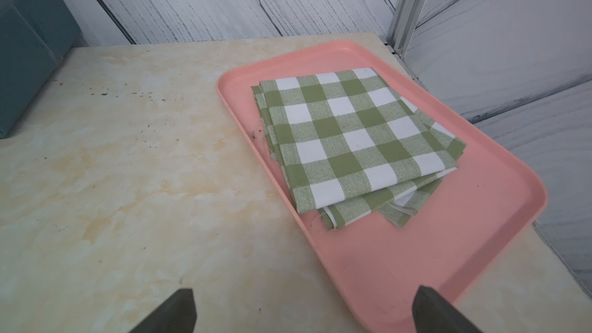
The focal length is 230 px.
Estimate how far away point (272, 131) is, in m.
0.23
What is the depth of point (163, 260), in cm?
16.4
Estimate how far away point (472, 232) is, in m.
0.18
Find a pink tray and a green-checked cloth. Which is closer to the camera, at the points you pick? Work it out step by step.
Pink tray: at (377, 259), depth ≈ 16.6 cm
Green-checked cloth: at (355, 143), depth ≈ 21.6 cm
Depths: 16.6 < 21.6
Closer to the camera: pink tray
